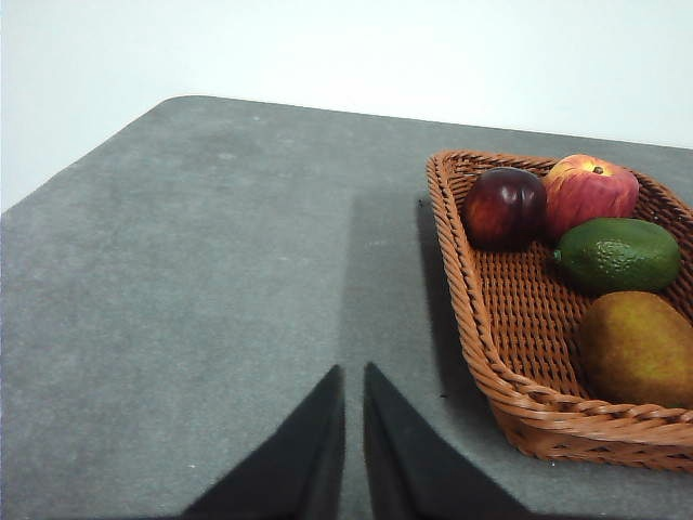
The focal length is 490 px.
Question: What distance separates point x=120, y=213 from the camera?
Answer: approx. 15.9 in

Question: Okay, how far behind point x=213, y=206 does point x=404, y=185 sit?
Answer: approx. 3.0 in

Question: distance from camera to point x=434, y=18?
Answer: approx. 25.0 in

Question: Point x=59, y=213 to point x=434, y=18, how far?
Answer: approx. 19.6 in

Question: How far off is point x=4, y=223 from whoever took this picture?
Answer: approx. 14.8 in

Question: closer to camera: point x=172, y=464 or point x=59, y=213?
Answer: point x=172, y=464

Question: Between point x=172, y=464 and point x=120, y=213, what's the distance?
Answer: approx. 9.8 in

